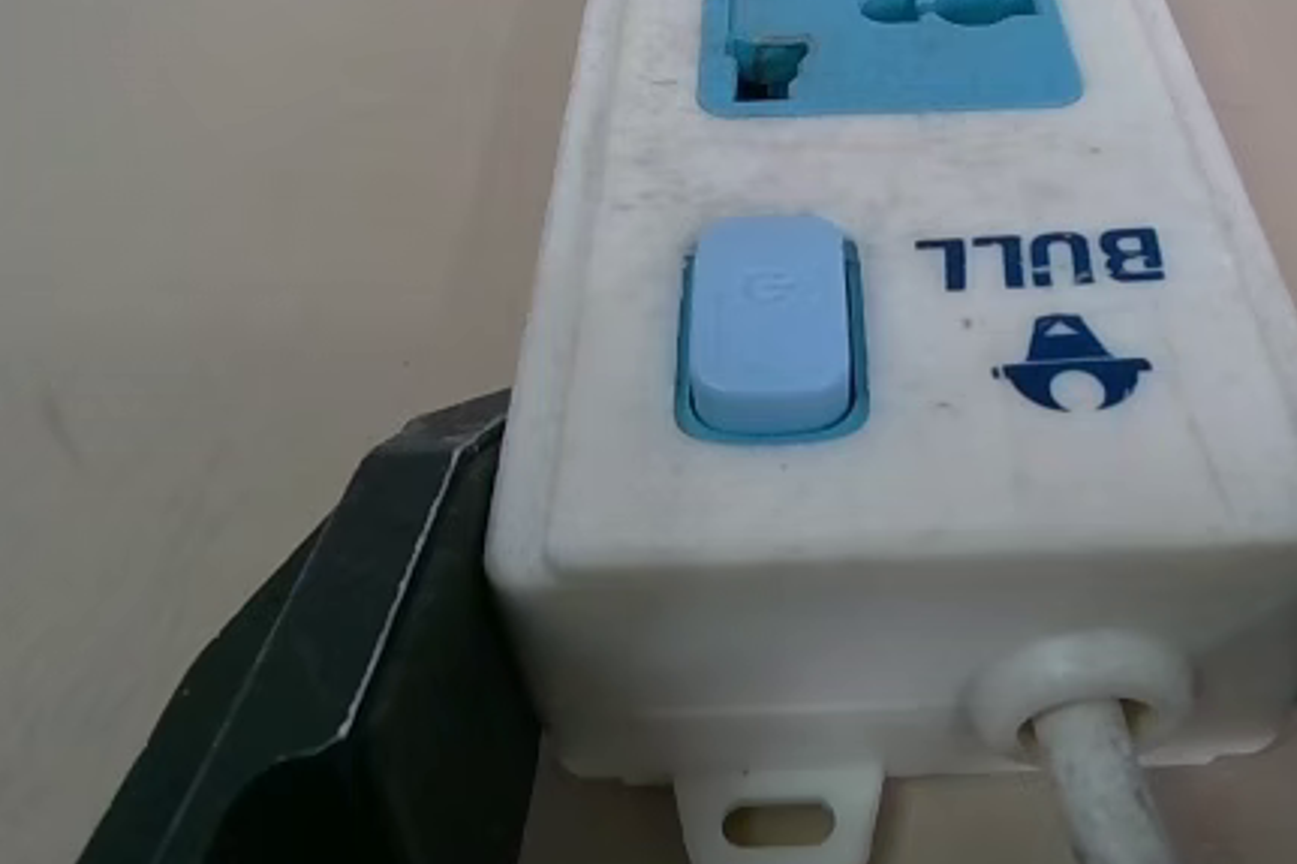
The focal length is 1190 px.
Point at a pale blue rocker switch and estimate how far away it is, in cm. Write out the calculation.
Position in the image: (768, 323)
Edges: (687, 326), (853, 326)
Span in the image = 853 - 687 = 166 px
Physical span ≈ 1.1 cm
Distance from the camera = focal length · physical span / span in the image = 1190 · 1.1 / 166 = 7.9 cm
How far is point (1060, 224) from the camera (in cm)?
8.7
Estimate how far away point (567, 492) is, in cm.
7.1
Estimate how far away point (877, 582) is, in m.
0.071
